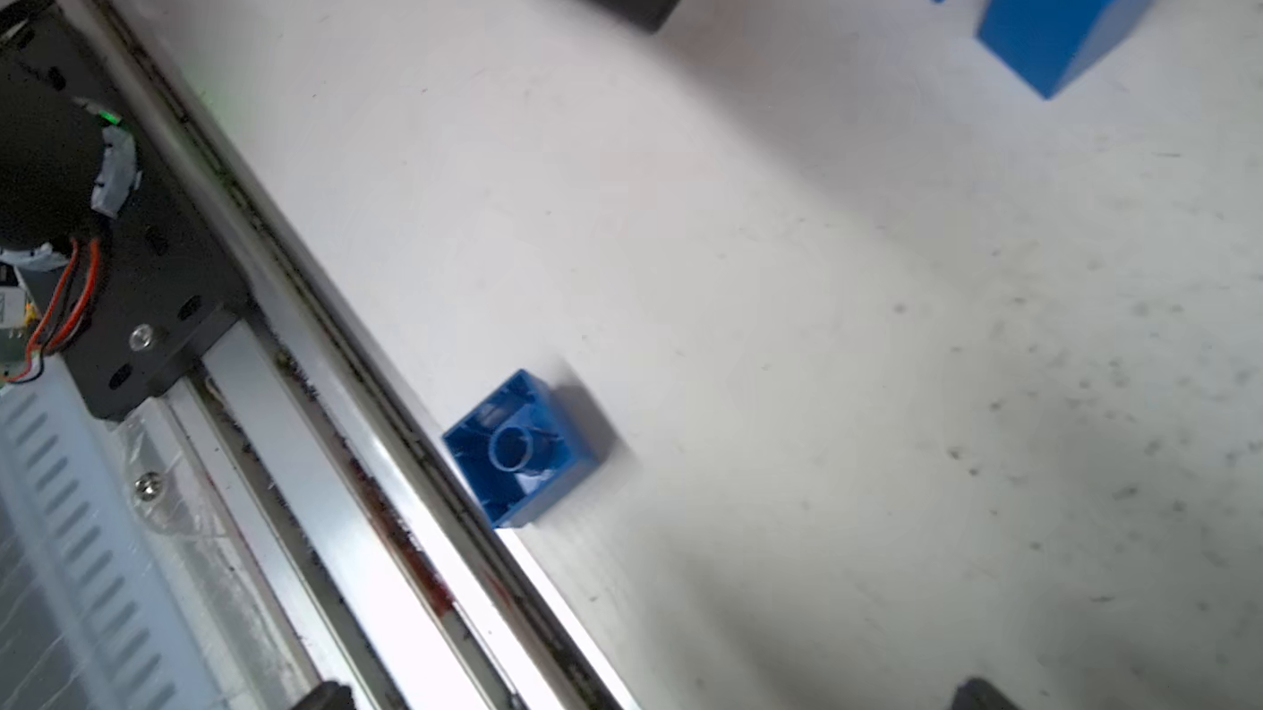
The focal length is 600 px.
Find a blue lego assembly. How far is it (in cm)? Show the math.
Location: (523, 454)
Opposite edges: (482, 402), (552, 503)
Size in pixels = sqrt((552 - 482)^2 + (503 - 402)^2) = 123 px
Real size: about 3.5 cm
Distance from the camera = focal length * real size / size in pixels = 600 * 3.5 / 123 = 17.1 cm
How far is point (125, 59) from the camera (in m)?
0.282
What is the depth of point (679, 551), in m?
0.182
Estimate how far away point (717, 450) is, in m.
0.186
